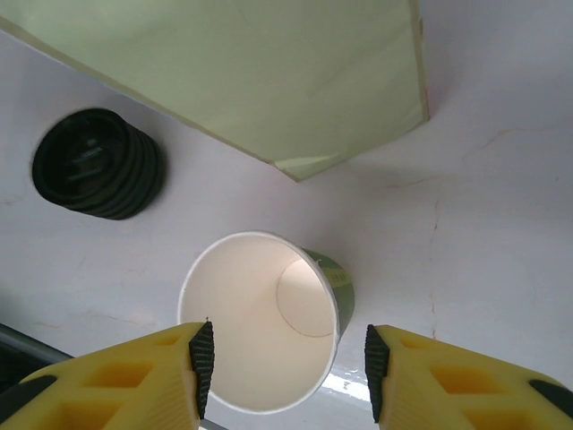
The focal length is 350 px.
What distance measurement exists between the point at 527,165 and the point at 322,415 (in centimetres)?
22.6

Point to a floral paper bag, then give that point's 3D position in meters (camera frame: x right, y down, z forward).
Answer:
[269, 72], at (-0.006, -0.053, 0.130)

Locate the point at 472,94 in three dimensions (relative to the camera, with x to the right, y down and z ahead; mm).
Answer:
(131, -84, 243)

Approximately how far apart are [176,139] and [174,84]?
0.749 ft

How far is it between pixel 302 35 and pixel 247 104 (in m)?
0.04

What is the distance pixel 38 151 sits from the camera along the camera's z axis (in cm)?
29.7

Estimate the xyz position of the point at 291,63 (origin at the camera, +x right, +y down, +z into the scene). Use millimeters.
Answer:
(2, -56, 130)

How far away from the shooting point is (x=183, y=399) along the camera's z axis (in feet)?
0.23

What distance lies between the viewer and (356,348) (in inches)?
10.11

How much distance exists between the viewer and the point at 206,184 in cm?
32.0

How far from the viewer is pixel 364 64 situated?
147mm

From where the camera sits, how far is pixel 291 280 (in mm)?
280

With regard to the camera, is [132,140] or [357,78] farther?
[132,140]

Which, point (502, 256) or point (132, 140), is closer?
point (502, 256)

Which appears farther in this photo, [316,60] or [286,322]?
[286,322]

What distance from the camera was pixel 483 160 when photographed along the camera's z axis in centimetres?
23.7

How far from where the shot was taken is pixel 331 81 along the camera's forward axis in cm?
14.9

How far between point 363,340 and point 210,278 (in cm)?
12.8
